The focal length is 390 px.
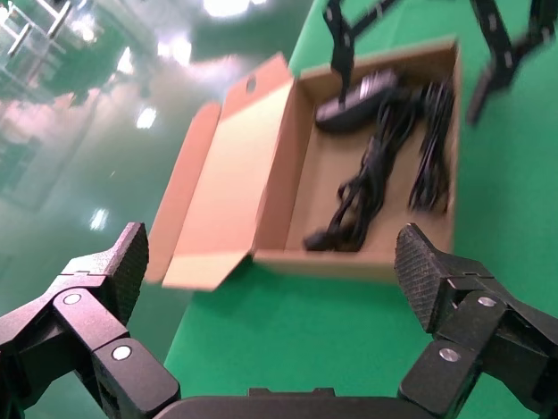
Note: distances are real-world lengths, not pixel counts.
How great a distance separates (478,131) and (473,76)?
2.90 inches

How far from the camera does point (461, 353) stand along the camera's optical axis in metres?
0.088

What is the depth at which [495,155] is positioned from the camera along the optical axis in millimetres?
383

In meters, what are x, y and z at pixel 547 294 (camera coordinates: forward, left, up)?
(0.316, -0.208, -0.066)

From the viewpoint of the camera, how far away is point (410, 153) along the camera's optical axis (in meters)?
0.424

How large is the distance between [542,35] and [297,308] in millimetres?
311

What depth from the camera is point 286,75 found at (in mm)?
527

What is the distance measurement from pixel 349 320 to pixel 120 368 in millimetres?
325

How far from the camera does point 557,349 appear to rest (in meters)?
0.095

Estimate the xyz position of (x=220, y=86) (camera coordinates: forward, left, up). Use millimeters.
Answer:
(1931, 293, 616)

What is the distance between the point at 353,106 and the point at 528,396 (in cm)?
38.7

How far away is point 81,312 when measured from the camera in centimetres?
9.6

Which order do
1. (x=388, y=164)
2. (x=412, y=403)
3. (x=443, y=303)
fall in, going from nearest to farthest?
1. (x=412, y=403)
2. (x=443, y=303)
3. (x=388, y=164)

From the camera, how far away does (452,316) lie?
0.334 feet

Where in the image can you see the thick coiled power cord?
(369, 180)

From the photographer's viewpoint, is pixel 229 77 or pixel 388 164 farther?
pixel 229 77

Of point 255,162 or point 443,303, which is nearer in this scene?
point 443,303

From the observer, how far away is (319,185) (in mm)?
478

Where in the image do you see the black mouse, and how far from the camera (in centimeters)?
[355, 96], 45.3 centimeters
